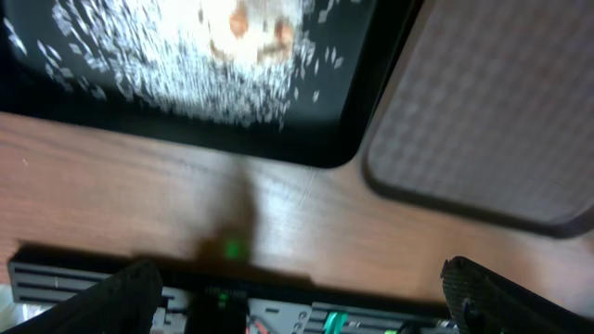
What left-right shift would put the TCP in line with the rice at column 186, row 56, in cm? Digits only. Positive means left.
8.4

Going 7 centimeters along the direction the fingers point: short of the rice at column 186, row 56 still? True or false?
True

